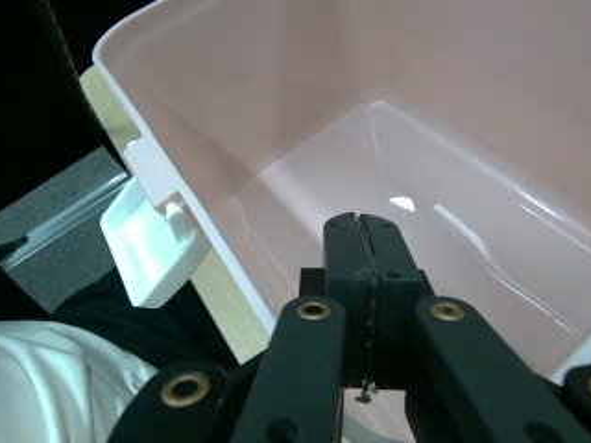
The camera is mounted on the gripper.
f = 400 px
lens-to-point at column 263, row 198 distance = 0.27 meters.
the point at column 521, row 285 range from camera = 0.19 meters.
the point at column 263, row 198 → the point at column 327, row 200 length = 0.04 meters.
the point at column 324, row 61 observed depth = 0.26 meters.
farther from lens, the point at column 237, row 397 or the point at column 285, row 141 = The point at column 285, row 141.
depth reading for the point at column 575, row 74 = 0.16 meters.
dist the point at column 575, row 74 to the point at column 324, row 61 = 0.15 meters.
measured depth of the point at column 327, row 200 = 0.26 meters.
